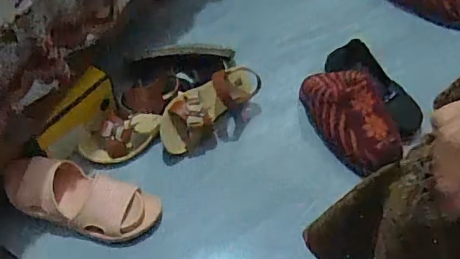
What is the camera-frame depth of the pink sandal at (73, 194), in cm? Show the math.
Edges: (5, 172), (155, 226)
Physical span parallel to the image plane ≈ 26.4 cm
Apparent span = sqrt((155 - 5)^2 + (226 - 172)^2) = 159 px
Focal length ≈ 470 px
Depth = focal length * physical span / apparent span = 470 * 26.4 / 159 = 78.0 cm
